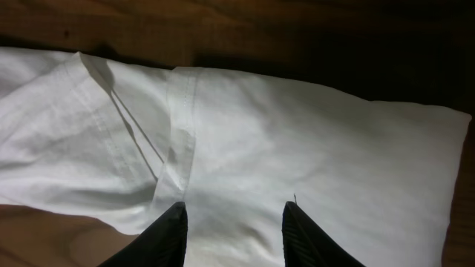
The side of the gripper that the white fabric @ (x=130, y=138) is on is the left.
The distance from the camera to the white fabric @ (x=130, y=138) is 18.8 cm.
